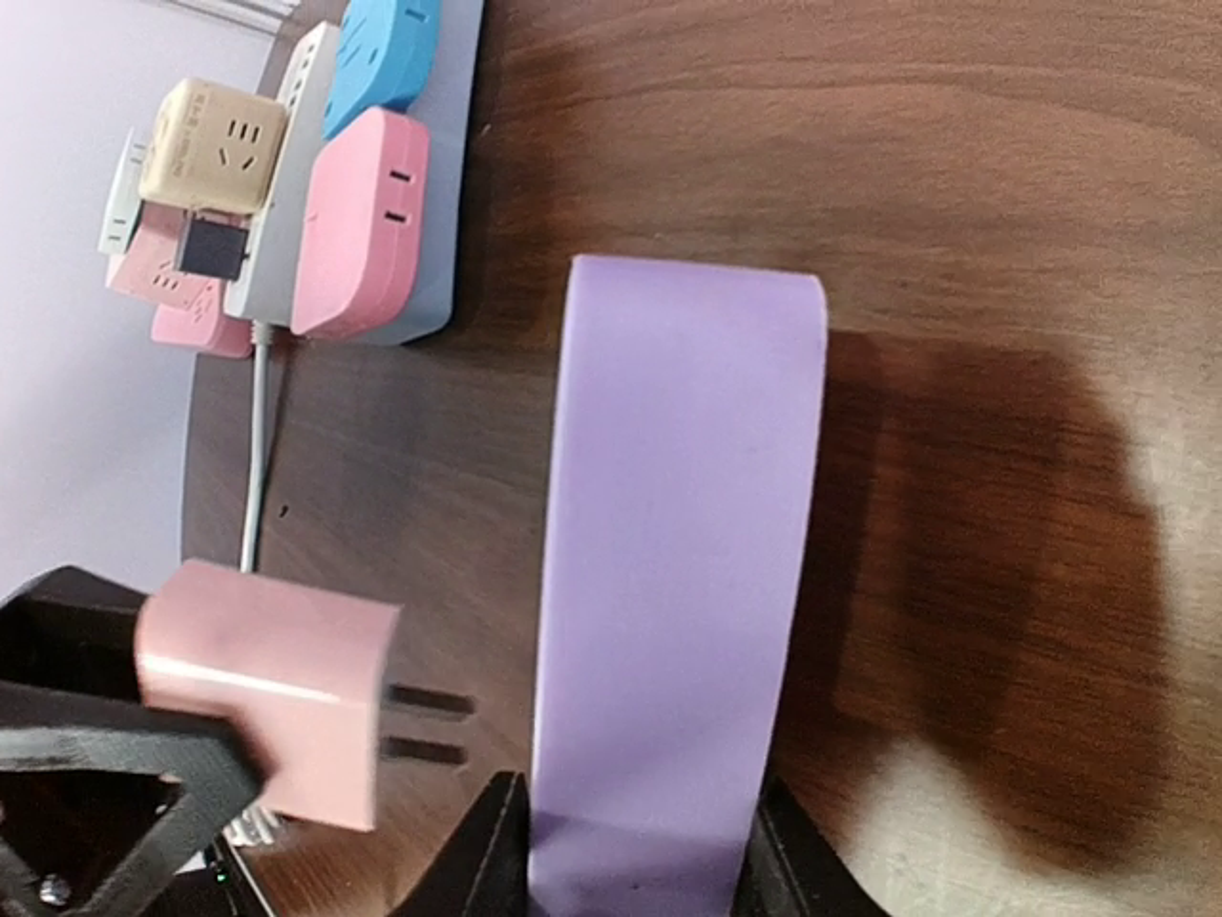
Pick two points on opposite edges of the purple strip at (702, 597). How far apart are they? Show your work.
Physical size ≈ 3.0 cm
Edge pixels: (544, 583), (794, 606)
Size in pixels = √((794 - 544)² + (606 - 583)²) = 251 px
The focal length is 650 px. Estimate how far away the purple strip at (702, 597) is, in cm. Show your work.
Distance from the camera = focal length · physical size / size in pixels = 650 · 3.0 / 251 = 7.8 cm
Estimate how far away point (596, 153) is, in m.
0.16
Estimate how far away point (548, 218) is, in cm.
17.3
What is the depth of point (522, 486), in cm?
17.3
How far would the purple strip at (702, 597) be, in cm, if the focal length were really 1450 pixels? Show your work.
Distance from the camera = focal length · physical size / size in pixels = 1450 · 3.0 / 251 = 17.3 cm
